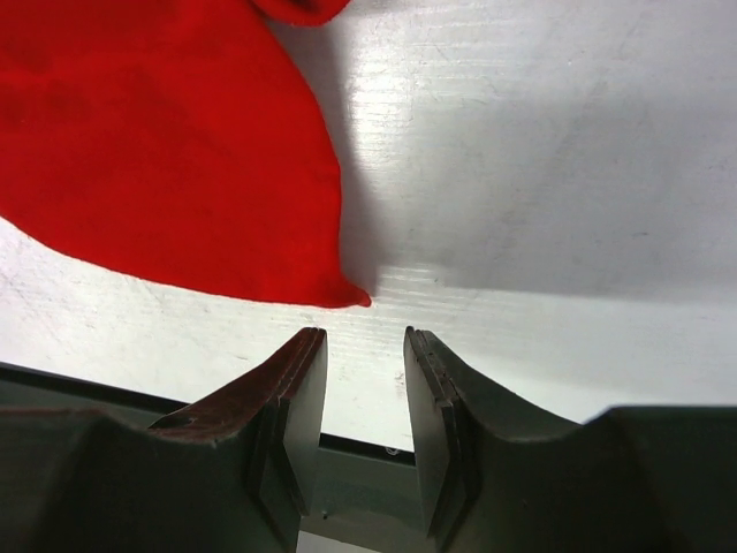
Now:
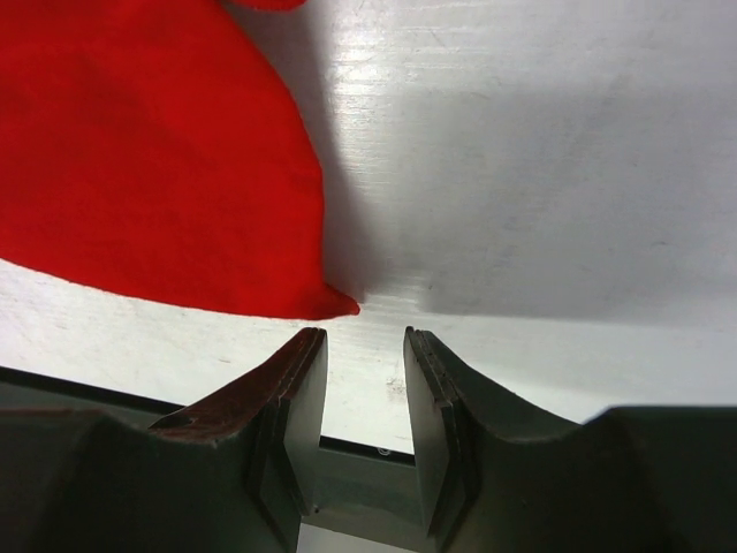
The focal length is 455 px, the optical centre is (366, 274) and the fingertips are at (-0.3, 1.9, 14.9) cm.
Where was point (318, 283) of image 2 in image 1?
[333, 274]
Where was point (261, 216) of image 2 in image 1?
[284, 210]
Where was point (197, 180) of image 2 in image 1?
[229, 178]
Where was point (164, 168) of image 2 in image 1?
[200, 168]
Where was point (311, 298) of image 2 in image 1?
[326, 288]
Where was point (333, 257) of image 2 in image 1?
[347, 251]
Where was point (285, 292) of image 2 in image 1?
[304, 279]
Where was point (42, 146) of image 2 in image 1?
[95, 149]
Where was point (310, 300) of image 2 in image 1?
[325, 290]
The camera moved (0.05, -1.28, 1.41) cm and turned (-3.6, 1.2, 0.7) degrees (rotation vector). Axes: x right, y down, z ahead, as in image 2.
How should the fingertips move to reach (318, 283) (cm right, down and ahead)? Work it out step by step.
Same point in image 1: (333, 274)
Lens distortion: small
Without the rotation = (333, 274) rotated by (3.6, -1.2, -0.7) degrees = (323, 246)
Parallax in y = 246 − 283 = -37 px
Pixels from centre = 246 − 274 = -28 px
Depth = (focal length × move down − pixels from centre × move ahead) ÷ parallax = (455 × (-1.28) − (-28) × 1.41) ÷ (-37) = (-582.4 − (-39.48)) ÷ (-37) = -542.92 ÷ (-37) = 14.7 cm
Right of the camera = (x − centre x) × depth ÷ focal length = (318 − 366) × 14.7 ÷ 455 = -1.6 cm
Down from the camera = (y − centre y) × depth ÷ focal length = (283 − 274) × 14.7 ÷ 455 = 0.3 cm
Offset = (right, down, depth) − fingertips = (-1.6, 0.3, 14.7) − (-0.3, 1.9, 14.9) = (-1.3, -1.6, -0.2) cm
Would closing now pinch that exact spot? maybe
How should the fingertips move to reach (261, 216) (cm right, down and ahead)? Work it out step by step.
Same point in image 1: (284, 210)
Lens distortion: small
Without the rotation = (284, 210) rotated by (3.6, -1.2, -0.7) degrees = (272, 181)
Parallax in y = 181 − 216 = -35 px
Pixels from centre = 181 − 274 = -93 px
Depth = (focal length × move down − pixels from centre × move ahead) ÷ parallax = (455 × (-1.28) − (-93) × 1.41) ÷ (-35) = (-582.4 − (-131.13)) ÷ (-35) = -451.27 ÷ (-35) = 12.9 cm
Right of the camera = (x − centre x) × depth ÷ focal length = (261 − 366) × 12.9 ÷ 455 = -3.0 cm
Down from the camera = (y − centre y) × depth ÷ focal length = (216 − 274) × 12.9 ÷ 455 = -1.6 cm
Offset = (right, down, depth) − fingertips = (-3.0, -1.6, 12.9) − (-0.3, 1.9, 14.9) = (-2.7, -3.5, -2.0) cm
Would closing now pinch that exact spot? no
